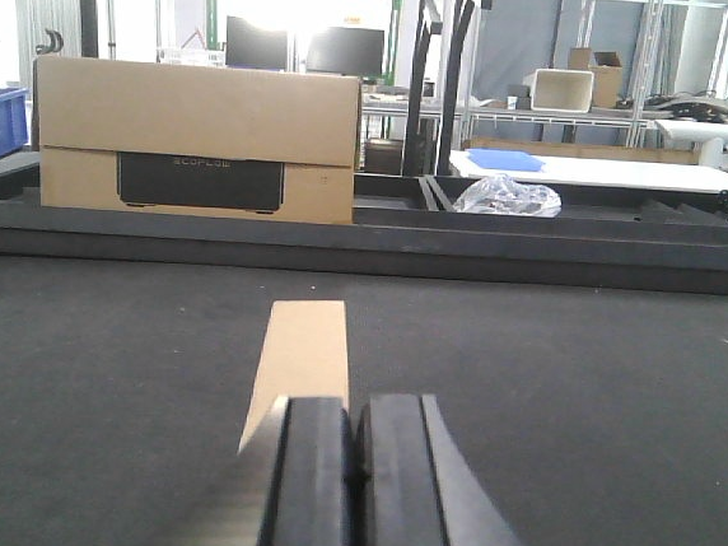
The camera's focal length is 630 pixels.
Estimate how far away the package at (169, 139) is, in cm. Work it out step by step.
True span ≈ 47.5 cm
Edge pixels: (40, 130), (356, 152)
Span in the image = √((356 − 40)² + (152 − 130)²) = 317 px
Depth = focal length × true span / span in the image = 630 × 47.5 / 317 = 94.4 cm
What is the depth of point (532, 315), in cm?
85.8
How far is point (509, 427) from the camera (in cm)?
60.0
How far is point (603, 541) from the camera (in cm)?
46.4
